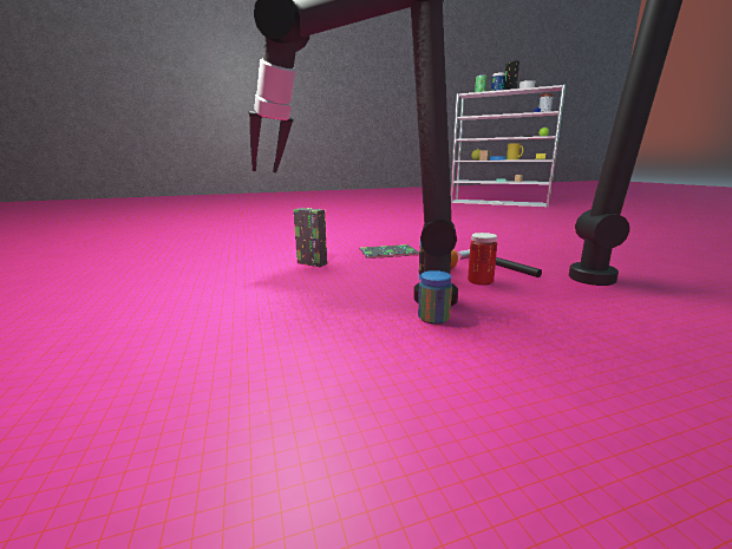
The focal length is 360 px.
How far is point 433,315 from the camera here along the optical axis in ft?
2.392

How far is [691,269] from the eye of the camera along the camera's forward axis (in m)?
1.069

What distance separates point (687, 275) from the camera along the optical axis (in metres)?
1.017

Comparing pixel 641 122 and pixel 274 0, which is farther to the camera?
pixel 641 122

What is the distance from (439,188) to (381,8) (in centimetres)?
34.8

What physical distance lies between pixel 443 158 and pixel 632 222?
1.621m

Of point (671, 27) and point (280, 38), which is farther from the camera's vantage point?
point (671, 27)

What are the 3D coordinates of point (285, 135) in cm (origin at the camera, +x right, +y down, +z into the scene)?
(-17.9, -31.1, 81.2)

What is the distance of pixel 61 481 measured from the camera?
0.391 m

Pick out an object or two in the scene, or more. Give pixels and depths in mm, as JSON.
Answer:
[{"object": "book", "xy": [389, 252], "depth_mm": 1273}, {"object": "box", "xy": [311, 236], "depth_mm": 1123}, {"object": "jar", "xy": [482, 259], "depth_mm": 936}]

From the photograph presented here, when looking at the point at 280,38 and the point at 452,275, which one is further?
the point at 452,275

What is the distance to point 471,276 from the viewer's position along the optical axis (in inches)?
38.08

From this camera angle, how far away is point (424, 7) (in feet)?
2.184

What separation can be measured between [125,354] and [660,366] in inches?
35.21

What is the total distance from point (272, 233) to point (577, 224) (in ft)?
4.005

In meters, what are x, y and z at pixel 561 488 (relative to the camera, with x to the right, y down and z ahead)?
(0.200, 0.218, 0.371)

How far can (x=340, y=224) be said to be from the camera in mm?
1863

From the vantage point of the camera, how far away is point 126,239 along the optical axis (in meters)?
1.584
